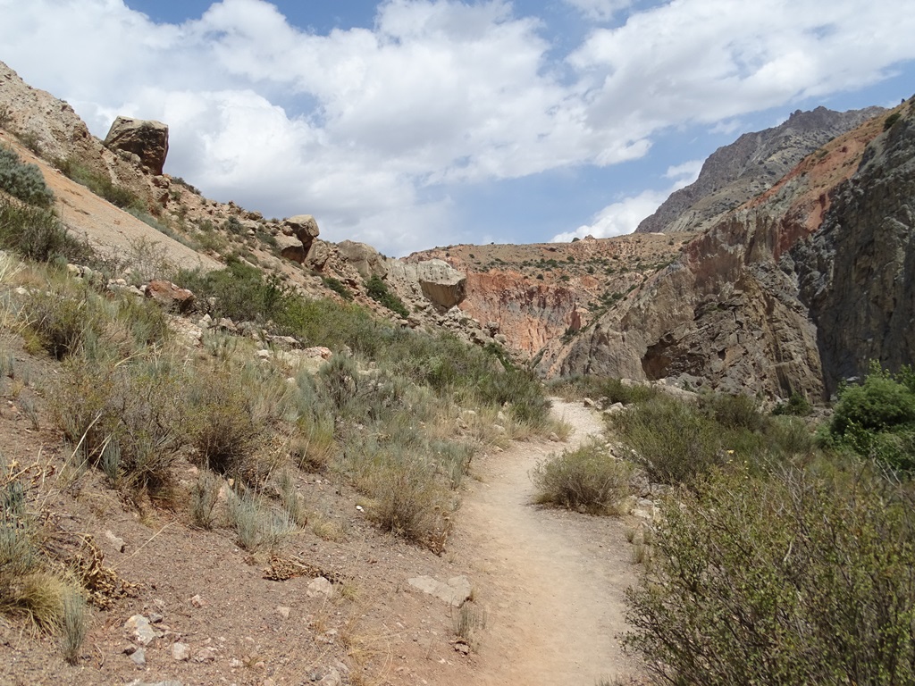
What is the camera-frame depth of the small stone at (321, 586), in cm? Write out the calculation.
Opposite edges: (306, 590), (333, 590)
Physical size parallel to the image plane ≈ 16.4 cm
Size in pixels = 333 − 306 = 27 px
Focal length ≈ 570 px
Depth = focal length × physical size ÷ size in pixels = 570 × 16.4 ÷ 27 = 346.2 cm
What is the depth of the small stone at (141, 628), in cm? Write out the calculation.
Opposite edges: (129, 617), (151, 643)
Physical size parallel to the image plane ≈ 14.6 cm
Size in pixels = √((151 − 129)² + (643 − 617)²) = 34 px
Depth = focal length × physical size ÷ size in pixels = 570 × 14.6 ÷ 34 = 244.8 cm
